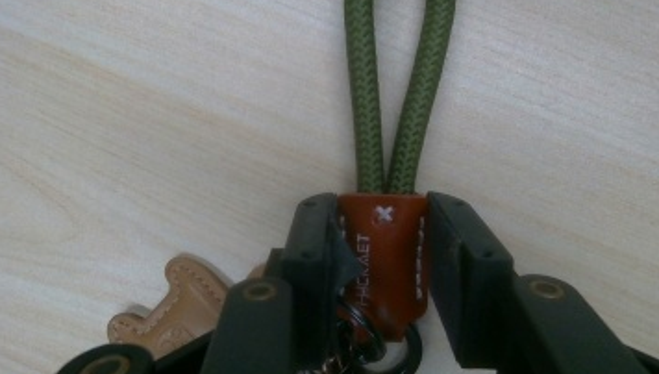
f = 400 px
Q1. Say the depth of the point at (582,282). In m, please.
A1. around 0.110m

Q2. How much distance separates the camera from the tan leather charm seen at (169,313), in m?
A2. around 0.125m

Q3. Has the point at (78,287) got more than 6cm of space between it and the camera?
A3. yes

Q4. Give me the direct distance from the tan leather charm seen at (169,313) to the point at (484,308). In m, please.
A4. around 0.095m

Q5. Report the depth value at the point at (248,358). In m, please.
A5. around 0.054m

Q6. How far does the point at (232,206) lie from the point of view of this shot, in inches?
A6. around 4.7in

